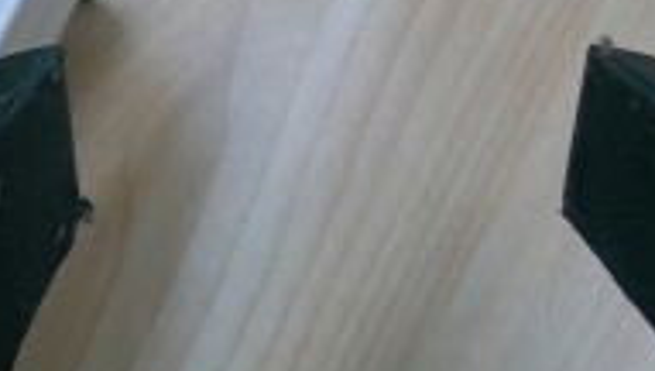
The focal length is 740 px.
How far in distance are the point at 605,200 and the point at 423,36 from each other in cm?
10.1

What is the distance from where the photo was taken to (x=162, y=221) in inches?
6.84

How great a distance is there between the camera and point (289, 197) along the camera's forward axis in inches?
6.90

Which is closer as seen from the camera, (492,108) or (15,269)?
(15,269)

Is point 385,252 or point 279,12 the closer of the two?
point 385,252

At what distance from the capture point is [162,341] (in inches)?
6.37

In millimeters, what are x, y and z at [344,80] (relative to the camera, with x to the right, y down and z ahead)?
(4, -27, 189)

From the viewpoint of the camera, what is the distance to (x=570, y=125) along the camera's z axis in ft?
0.594

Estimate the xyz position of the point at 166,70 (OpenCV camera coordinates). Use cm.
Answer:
(-4.3, -3.0, 19.2)

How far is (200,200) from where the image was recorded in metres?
0.176

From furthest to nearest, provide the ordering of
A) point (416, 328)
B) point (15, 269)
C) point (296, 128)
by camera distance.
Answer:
point (296, 128), point (416, 328), point (15, 269)

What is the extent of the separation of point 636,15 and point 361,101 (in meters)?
0.075

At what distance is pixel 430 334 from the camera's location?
16.1 centimetres

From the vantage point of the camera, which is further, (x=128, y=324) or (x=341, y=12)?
(x=341, y=12)

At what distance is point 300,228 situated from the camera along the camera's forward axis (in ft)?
0.564

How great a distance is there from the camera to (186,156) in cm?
18.1

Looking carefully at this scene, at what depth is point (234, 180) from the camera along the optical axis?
17.8cm

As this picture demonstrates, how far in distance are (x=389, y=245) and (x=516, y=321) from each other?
0.100 feet

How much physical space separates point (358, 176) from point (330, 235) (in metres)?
0.016

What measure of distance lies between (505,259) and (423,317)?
0.074 feet

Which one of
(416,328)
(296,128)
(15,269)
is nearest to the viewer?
(15,269)

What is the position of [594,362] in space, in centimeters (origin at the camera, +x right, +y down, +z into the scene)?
(5.3, 3.5, 15.8)
